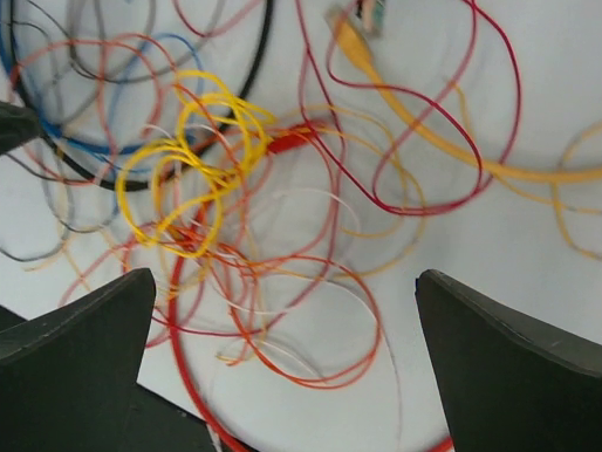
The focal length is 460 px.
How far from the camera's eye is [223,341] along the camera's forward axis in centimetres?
31.5

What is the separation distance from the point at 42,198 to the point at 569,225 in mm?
372

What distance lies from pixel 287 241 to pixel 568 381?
23.4cm

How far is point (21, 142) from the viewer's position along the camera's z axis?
0.20 m

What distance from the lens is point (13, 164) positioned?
371 mm

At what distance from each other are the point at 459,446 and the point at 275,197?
0.21m

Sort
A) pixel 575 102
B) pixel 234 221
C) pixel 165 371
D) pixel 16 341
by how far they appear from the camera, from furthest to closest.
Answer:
pixel 165 371 > pixel 234 221 > pixel 575 102 > pixel 16 341

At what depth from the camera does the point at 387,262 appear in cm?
28.1

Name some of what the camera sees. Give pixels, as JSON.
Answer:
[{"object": "thick red cable", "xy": [180, 356]}]

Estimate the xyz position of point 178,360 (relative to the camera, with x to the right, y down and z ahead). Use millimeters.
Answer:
(-87, 95, 322)

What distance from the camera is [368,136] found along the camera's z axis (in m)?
0.28

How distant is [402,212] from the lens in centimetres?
27.6

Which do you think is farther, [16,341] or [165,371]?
[165,371]

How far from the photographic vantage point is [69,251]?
355 mm

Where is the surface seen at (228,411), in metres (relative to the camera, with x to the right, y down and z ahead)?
(-0.050, 0.129, 0.315)

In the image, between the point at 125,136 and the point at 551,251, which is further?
the point at 125,136

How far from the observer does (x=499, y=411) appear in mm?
94

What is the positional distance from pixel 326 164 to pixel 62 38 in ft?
0.79
